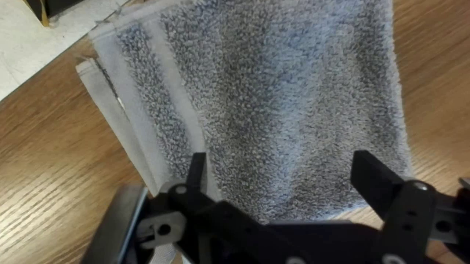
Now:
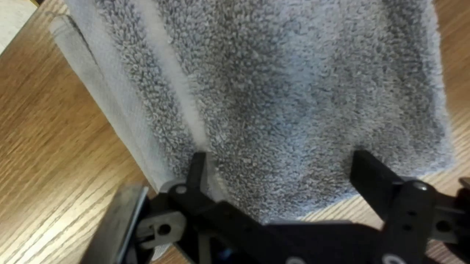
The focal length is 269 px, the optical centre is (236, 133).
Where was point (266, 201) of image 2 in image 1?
hidden
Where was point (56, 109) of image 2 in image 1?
[35, 154]
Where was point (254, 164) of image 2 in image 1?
hidden
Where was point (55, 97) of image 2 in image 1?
[36, 144]
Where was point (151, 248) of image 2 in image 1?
on the gripper
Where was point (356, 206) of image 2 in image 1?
hidden
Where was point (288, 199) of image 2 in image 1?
hidden
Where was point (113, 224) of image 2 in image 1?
on the gripper
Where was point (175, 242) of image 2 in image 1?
on the gripper
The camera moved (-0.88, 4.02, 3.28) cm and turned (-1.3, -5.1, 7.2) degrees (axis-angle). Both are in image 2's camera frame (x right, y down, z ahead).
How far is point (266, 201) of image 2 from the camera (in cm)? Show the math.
In image 1: hidden, so can't triangulate
Estimated depth ≈ 17.3 cm
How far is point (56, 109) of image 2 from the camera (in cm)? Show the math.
In image 1: (35, 154)
Lens distortion: small
With the camera's turn undone = (35, 154) rotated by (1.3, 5.1, -7.2) degrees = (74, 169)
Parallax in y = 169 - 109 = 60 px
Pixels from centre = 169 - 133 = 36 px
Depth = (focal length · move down - pixels from centre · move ahead) / parallax = (269 · 4.02 - 36 · 3.28) / 60 = (1081.38 - 118.08) / 60 = 963.3 / 60 = 16.1 cm
